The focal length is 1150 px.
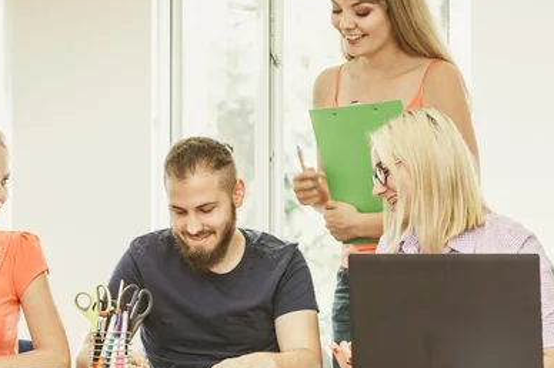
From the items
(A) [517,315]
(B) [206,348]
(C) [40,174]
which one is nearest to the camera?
(A) [517,315]

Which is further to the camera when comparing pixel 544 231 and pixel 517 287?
pixel 544 231

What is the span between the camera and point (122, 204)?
4561 mm

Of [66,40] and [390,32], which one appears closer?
[390,32]

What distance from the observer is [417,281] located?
220 cm

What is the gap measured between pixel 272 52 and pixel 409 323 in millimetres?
2800

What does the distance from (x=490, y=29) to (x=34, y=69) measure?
1.85m

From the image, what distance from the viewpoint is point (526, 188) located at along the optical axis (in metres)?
4.67

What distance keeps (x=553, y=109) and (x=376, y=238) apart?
6.24 ft

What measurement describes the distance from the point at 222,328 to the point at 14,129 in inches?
75.0

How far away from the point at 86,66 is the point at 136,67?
20cm

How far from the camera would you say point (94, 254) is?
15.0 feet

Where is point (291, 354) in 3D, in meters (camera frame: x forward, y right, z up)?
(2.87, 0.04, -0.42)

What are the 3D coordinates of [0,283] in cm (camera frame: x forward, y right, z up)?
(302, -73, -26)

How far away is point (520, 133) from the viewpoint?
4684mm

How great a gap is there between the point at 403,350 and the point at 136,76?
2.66m

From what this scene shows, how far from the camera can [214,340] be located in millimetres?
3033

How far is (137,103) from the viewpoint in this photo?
460 cm

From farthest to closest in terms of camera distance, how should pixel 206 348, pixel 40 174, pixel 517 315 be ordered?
1. pixel 40 174
2. pixel 206 348
3. pixel 517 315

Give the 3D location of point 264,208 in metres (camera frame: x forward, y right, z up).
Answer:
(4.78, -0.05, -0.10)

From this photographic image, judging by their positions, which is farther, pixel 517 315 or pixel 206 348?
pixel 206 348

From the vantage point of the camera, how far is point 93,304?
264 centimetres

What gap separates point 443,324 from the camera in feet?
7.18
